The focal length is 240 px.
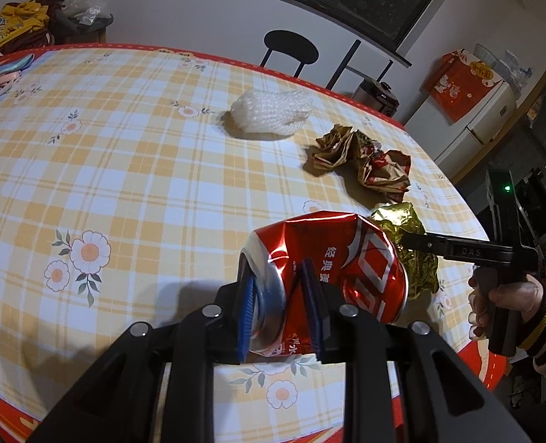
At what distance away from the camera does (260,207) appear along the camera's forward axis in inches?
9.79

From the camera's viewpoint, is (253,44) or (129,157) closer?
(129,157)

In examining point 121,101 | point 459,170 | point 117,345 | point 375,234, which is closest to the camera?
point 117,345

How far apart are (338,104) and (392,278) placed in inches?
20.11

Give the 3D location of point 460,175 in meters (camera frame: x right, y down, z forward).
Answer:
(1.670, -0.386, 1.616)

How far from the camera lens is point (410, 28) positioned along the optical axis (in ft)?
3.537

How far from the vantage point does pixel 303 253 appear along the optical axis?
4.68 inches

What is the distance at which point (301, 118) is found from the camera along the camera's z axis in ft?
1.065

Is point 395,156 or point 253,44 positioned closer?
point 395,156

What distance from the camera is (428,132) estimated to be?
57.32 inches

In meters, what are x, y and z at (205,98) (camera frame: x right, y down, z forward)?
(-0.105, -0.186, 0.319)

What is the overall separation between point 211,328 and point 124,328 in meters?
0.121

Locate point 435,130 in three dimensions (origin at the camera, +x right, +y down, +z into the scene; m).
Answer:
(1.221, -0.669, 1.396)

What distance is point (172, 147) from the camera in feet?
0.804

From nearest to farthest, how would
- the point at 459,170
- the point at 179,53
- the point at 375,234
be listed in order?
1. the point at 375,234
2. the point at 179,53
3. the point at 459,170

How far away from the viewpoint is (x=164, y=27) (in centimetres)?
76.7

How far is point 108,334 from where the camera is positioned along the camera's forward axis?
12.9cm

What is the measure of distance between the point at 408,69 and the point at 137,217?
77.00 inches

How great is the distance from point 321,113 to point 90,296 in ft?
1.538

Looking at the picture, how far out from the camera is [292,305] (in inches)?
4.03

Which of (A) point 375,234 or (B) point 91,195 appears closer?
(A) point 375,234

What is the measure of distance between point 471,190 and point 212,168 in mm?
3605

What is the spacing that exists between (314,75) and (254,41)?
45.7 centimetres
